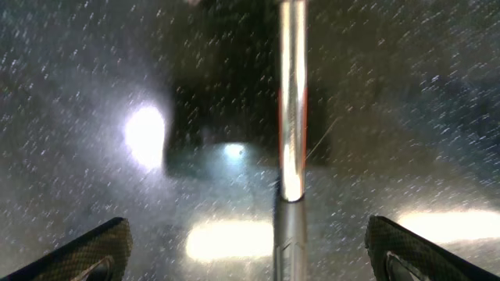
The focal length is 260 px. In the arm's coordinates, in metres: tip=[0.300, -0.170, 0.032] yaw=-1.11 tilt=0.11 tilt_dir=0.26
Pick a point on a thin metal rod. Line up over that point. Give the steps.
Thin metal rod: at (289, 124)
Going straight down, the gripper lands at: (248, 183)
Offset right in the image ≈ 0.017 m
Offset up in the image ≈ 0.032 m
Image right, in the arm's axes = (cos(yaw), sin(yaw)) = (cos(-1.11), sin(-1.11)) = (0.445, -0.896)
Image up, in the arm's axes = (-sin(yaw), cos(yaw)) = (0.896, 0.445)
Move = offset right × image right + offset up × image up = 0.017 × (0.445, -0.896) + 0.032 × (0.896, 0.445) = (0.036, -0.001) m
Target = tip + move = (0.300, -0.170) + (0.036, -0.001) = (0.336, -0.171) m
Distance to move = √(0.036² + (-0.001)²) = 0.036 m
Lined up to begin with (within 0.02 m)? 0.036 ≥ 0.02, so no
